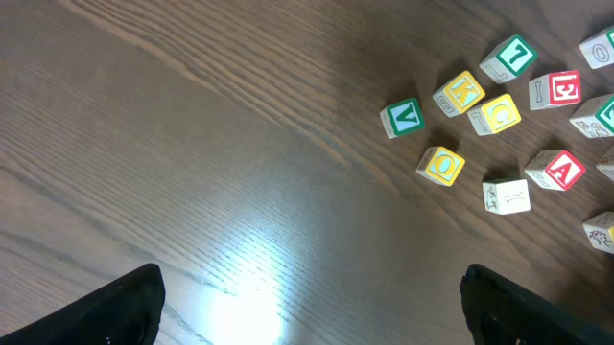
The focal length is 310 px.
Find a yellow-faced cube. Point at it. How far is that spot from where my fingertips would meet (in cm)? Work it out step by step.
Where the fingertips would meet: pixel (306, 283), depth ≈ 9.5 cm
Yellow-faced cube: pixel (461, 92), depth ≈ 29.4 cm
Ahead = object depth - fingertip depth = 29.4 - 9.5 = 19.9 cm
Right of the fingertips ≈ 14.6 cm
Down from the fingertips ≈ -11.0 cm
Straight-line distance = sqrt(ahead^2 + right^2 + down^2) = sqrt(19.9^2 + 14.6^2 + (-11.0)^2) = 27.0 cm
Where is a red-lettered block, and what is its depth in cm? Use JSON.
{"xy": [554, 169], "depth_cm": 29.4}
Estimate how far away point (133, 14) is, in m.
0.331
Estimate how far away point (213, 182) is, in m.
0.335
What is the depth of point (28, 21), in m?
0.334
